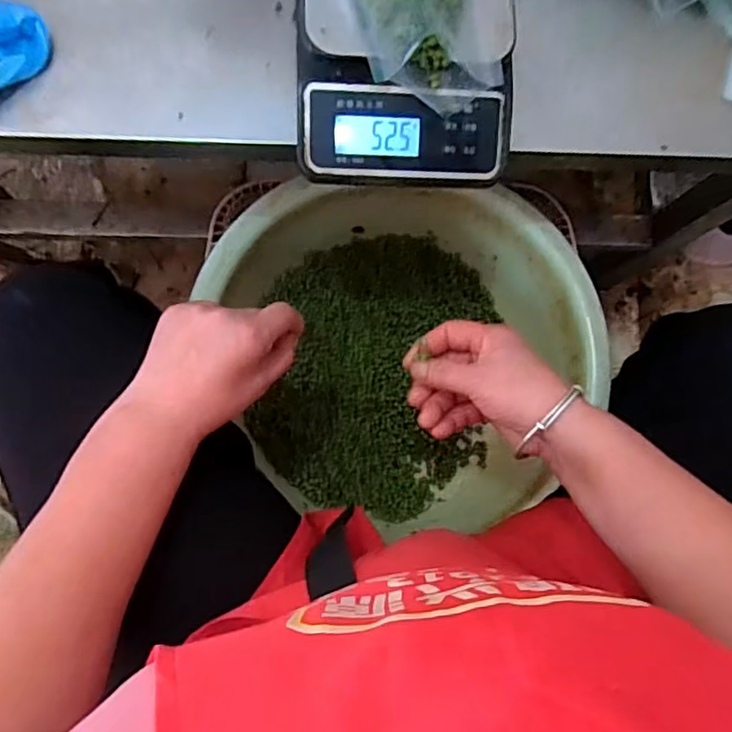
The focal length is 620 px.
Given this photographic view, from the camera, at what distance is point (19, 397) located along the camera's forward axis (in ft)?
1.29

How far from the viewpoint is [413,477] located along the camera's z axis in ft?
2.18

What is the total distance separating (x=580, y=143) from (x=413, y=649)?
40.8 centimetres

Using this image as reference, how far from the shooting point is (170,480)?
36.5 centimetres

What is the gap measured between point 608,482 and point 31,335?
14.66 inches

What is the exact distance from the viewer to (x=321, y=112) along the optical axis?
440 millimetres

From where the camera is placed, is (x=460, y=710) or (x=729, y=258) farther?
(x=729, y=258)

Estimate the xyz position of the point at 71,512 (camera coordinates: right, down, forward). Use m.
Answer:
(-0.163, 0.081, 0.335)

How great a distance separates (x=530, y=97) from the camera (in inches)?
19.25

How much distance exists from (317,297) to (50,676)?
0.45 m

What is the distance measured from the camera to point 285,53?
0.47 metres

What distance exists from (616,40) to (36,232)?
0.59m

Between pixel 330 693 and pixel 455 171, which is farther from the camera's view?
pixel 455 171

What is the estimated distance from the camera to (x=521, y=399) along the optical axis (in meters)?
0.39

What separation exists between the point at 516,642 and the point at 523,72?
43.9cm

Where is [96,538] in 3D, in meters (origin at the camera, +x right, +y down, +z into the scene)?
(-0.145, 0.093, 0.326)

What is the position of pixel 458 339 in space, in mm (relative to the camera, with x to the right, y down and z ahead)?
(65, -19, 441)

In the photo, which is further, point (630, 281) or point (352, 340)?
point (630, 281)

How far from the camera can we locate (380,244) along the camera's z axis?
0.67 m

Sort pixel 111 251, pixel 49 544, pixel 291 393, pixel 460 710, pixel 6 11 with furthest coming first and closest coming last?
pixel 111 251
pixel 291 393
pixel 6 11
pixel 49 544
pixel 460 710

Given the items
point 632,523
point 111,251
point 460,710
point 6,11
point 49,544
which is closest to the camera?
point 460,710

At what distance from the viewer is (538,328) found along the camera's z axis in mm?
639

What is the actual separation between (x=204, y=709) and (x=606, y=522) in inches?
10.47
